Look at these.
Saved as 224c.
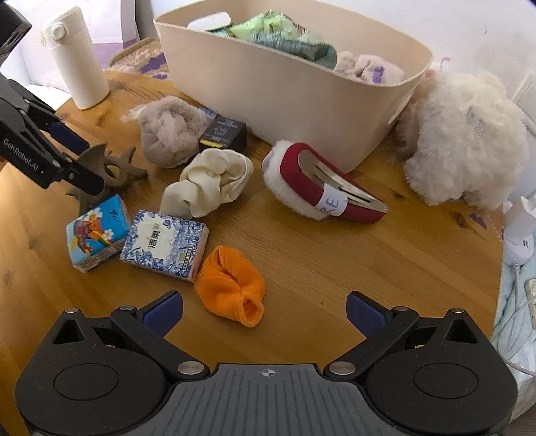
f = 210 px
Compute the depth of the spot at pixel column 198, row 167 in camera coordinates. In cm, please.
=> 16 cm.
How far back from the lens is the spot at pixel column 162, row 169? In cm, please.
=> 21 cm.
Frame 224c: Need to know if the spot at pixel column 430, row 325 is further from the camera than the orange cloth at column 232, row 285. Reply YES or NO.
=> NO.
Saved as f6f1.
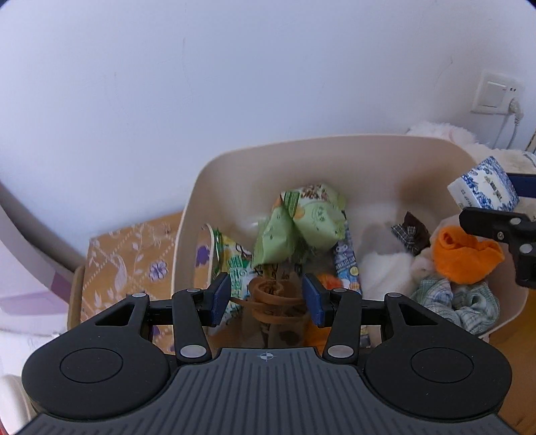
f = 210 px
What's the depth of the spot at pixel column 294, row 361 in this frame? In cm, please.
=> 5 cm.
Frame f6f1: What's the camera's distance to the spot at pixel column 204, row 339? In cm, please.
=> 6 cm.
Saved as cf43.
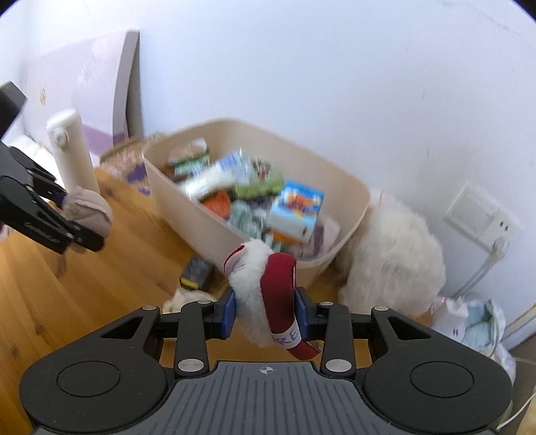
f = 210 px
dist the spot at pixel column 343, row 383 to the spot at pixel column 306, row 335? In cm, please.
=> 4 cm.
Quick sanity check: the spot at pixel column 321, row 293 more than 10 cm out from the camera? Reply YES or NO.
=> YES.
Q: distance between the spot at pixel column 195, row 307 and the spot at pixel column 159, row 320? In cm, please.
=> 2 cm.
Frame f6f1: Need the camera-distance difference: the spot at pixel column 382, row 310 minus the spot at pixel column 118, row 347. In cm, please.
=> 3 cm.
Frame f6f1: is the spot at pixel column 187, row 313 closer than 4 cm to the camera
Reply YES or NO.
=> NO.
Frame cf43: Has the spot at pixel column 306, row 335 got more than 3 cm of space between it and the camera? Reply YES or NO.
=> YES.
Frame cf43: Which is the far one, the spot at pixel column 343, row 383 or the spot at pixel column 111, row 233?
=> The spot at pixel column 111, row 233.
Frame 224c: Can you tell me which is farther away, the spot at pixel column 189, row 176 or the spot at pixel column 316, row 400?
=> The spot at pixel column 189, row 176.
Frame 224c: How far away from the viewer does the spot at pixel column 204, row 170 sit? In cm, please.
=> 16 cm.
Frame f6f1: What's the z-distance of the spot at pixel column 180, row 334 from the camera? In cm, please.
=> 6 cm.
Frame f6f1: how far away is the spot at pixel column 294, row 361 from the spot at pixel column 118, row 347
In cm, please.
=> 6 cm.
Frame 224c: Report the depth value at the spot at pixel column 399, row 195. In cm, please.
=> 17 cm.
